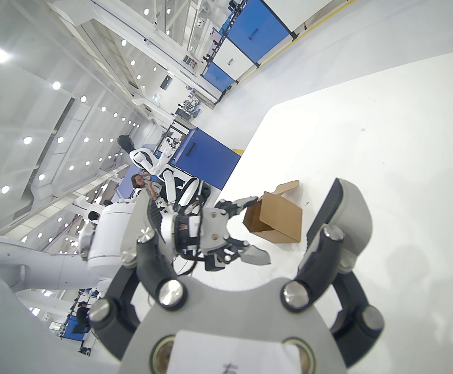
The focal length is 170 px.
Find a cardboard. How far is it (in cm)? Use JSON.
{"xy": [274, 218], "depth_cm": 35.4}
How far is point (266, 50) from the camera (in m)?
3.719
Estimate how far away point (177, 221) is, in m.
0.277
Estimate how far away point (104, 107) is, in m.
5.445
